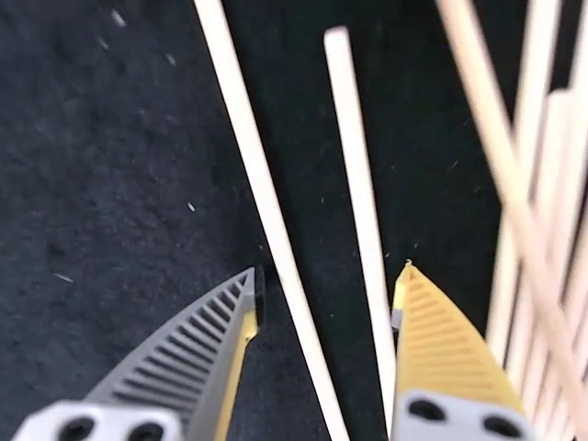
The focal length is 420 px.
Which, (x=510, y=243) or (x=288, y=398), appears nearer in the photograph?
(x=510, y=243)

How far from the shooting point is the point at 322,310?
0.126 meters

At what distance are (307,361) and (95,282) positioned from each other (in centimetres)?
6.9

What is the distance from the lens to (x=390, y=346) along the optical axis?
0.129 m

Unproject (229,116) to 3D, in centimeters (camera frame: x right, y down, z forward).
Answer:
(-1.4, -2.6, 10.9)

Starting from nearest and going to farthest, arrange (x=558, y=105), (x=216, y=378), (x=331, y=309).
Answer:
(x=216, y=378) → (x=558, y=105) → (x=331, y=309)

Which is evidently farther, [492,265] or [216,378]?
[492,265]

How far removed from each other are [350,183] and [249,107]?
33 millimetres

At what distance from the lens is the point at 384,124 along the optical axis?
0.357 feet

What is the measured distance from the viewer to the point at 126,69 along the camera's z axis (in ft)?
0.348

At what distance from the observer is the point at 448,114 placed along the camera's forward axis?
108mm

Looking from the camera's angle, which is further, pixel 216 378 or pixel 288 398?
pixel 288 398

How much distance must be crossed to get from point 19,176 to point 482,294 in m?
0.135

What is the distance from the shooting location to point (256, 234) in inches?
4.67

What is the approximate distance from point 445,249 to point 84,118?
105 millimetres

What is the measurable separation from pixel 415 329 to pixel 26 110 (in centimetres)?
11.2

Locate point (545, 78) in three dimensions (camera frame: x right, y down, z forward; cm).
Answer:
(6.5, -3.4, 10.4)

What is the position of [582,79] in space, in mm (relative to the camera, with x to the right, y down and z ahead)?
(74, -34, 104)

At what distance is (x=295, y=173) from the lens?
113mm

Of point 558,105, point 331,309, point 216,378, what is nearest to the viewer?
point 216,378

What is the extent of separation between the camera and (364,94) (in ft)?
0.349

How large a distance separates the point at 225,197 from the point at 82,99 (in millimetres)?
44

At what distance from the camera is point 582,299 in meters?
0.121
